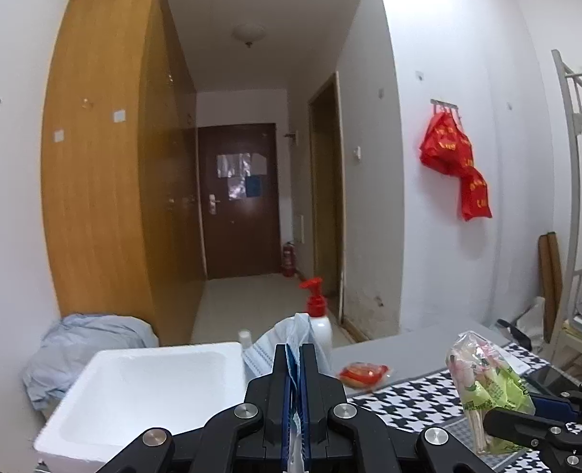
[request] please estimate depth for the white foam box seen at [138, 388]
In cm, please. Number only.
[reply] 27.4
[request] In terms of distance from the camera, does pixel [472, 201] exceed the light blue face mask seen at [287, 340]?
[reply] Yes
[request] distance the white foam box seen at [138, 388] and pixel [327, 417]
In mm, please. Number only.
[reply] 302
